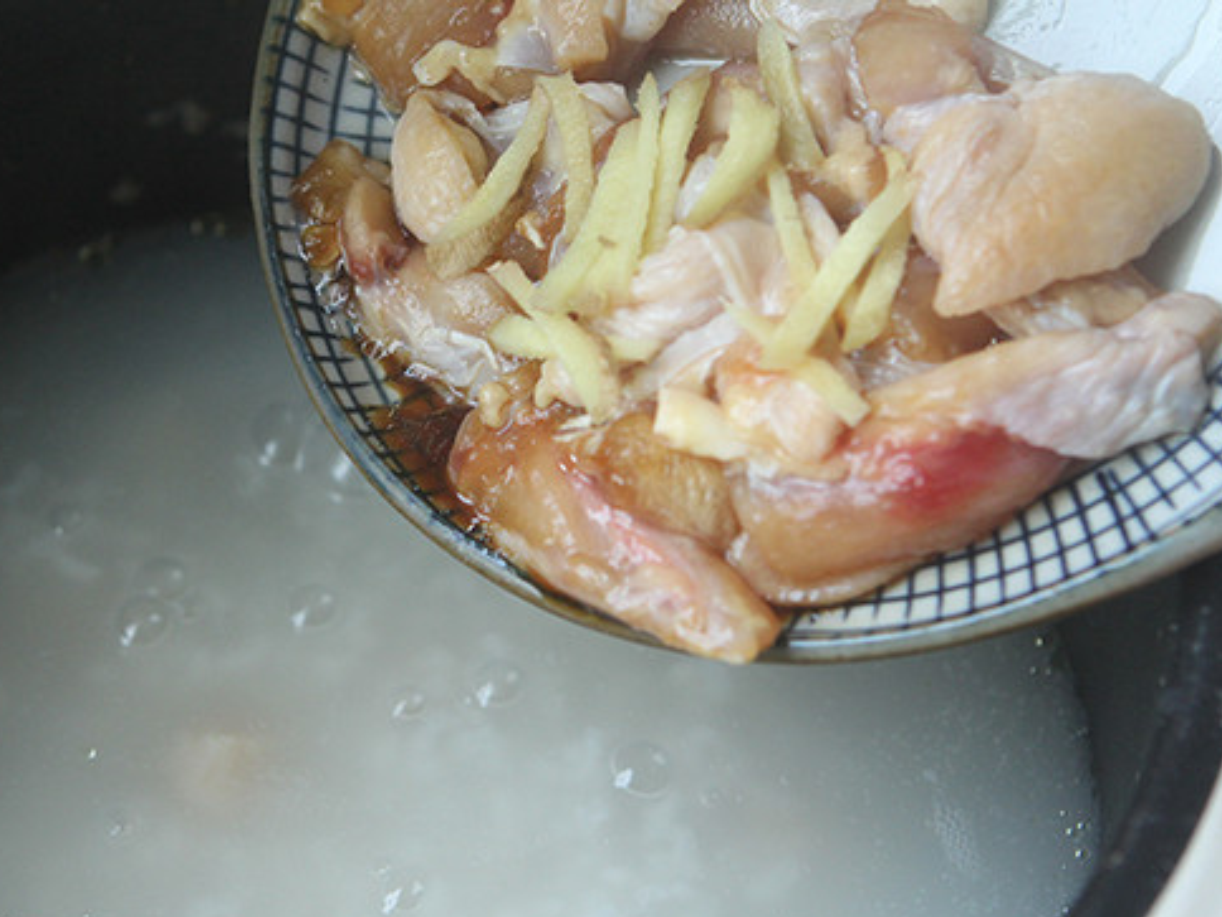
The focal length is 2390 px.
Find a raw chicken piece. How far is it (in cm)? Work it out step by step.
Pixel: (973, 450)
Edge pixels: (741, 567), (1220, 319)
Apparent size = √((1220 - 741)² + (567 - 319)²) = 539 px
Physical size ≈ 7.5 cm
Depth = focal length × physical size / apparent size = 2390 × 7.5 / 539 = 33.3 cm
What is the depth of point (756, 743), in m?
0.42
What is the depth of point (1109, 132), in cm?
33.3
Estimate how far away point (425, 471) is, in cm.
38.2
